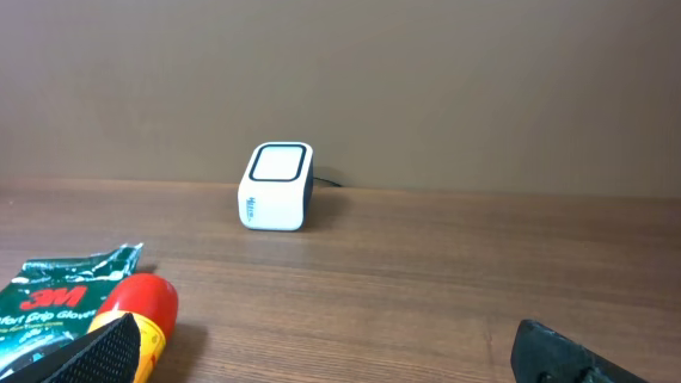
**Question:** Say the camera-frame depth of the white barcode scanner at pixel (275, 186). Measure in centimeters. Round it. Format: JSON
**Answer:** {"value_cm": 51}

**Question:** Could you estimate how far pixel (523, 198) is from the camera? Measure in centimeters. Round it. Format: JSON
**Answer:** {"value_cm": 59}

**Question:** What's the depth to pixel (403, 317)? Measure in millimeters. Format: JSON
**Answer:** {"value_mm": 365}

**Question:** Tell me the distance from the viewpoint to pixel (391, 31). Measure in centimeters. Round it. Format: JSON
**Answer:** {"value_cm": 54}

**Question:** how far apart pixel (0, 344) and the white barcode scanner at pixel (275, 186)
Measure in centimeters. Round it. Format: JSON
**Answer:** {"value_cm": 31}

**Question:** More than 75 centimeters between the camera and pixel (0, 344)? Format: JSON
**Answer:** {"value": false}

